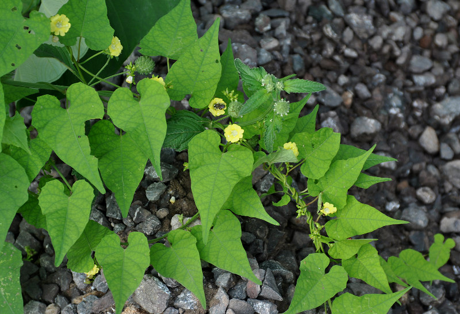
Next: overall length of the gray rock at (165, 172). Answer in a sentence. The estimate for the length of the gray rock at (165, 172) is 2.3 centimetres.
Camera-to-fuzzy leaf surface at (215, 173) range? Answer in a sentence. From where the picture was taken, the fuzzy leaf surface at (215, 173) is about 35.2 centimetres away.
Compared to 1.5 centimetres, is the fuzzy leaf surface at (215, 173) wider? Yes
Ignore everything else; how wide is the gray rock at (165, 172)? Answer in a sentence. The gray rock at (165, 172) measures 1.3 centimetres across.
